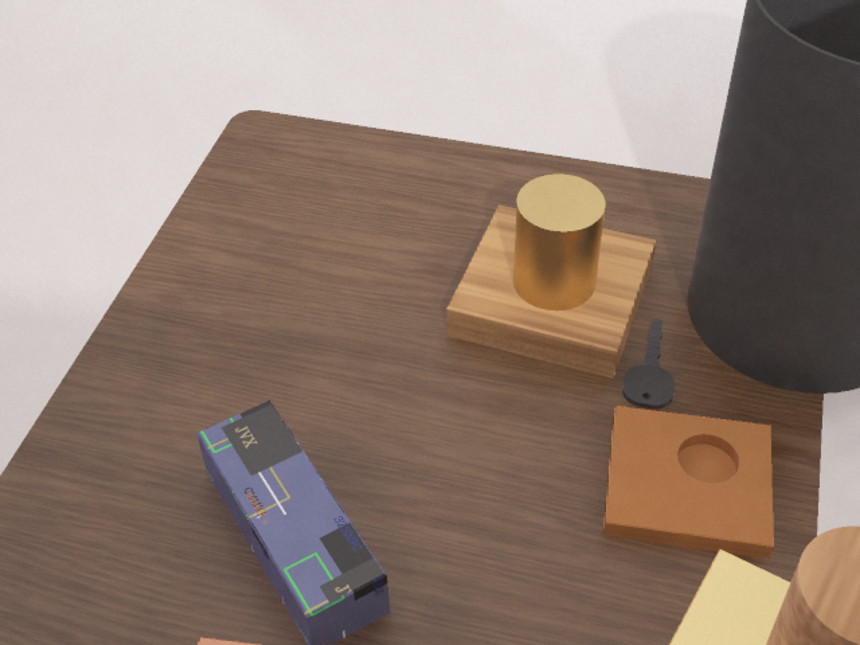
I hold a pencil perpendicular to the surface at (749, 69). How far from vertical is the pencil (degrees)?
90 degrees.

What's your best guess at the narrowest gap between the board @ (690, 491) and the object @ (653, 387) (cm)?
0.8 cm.

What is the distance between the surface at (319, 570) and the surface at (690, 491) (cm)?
16.0 cm.

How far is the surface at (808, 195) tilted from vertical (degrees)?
0 degrees.

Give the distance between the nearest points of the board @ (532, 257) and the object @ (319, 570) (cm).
10.0 cm.

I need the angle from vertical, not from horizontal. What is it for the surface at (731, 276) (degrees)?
0 degrees.

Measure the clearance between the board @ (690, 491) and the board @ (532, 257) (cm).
2.4 cm.

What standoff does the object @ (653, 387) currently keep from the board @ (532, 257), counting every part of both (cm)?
0.5 cm.

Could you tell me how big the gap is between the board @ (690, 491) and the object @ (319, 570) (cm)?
9.5 cm.

